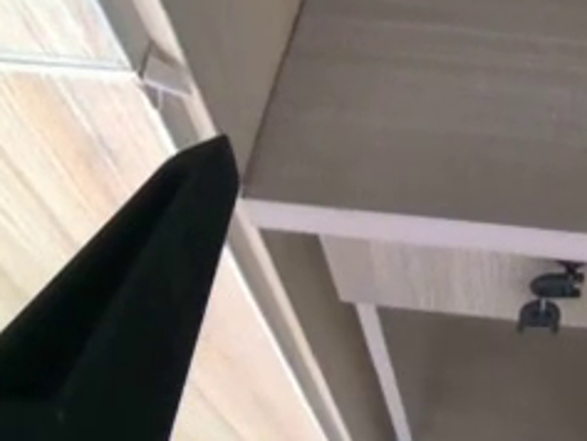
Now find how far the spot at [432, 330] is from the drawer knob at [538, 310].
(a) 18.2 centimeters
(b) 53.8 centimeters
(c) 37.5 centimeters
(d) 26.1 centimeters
b
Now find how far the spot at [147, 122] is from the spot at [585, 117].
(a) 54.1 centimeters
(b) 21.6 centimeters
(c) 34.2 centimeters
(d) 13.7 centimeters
b
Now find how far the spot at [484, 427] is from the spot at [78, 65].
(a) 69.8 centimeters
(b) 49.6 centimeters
a
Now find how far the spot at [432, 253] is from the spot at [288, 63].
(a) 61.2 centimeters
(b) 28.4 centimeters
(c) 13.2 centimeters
c
